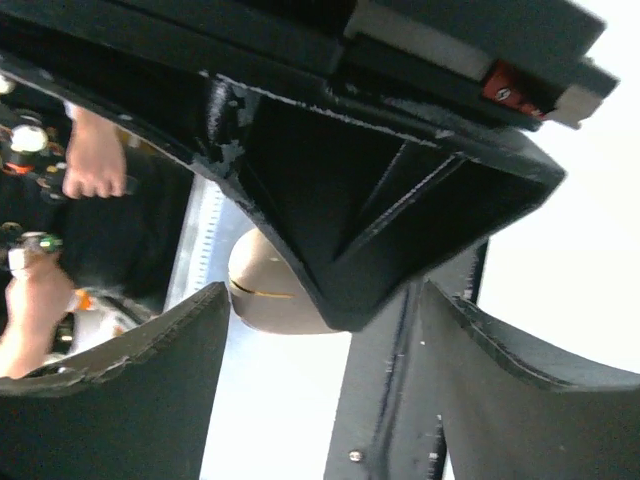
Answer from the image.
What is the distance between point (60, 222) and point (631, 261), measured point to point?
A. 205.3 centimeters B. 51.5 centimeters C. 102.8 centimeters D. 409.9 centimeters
C
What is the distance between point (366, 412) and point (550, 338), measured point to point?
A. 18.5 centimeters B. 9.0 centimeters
A
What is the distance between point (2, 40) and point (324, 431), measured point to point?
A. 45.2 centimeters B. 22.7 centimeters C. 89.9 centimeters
A
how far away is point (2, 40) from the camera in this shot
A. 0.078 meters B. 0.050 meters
B
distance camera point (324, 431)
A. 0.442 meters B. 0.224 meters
A
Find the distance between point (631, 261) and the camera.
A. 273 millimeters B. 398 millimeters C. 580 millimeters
A
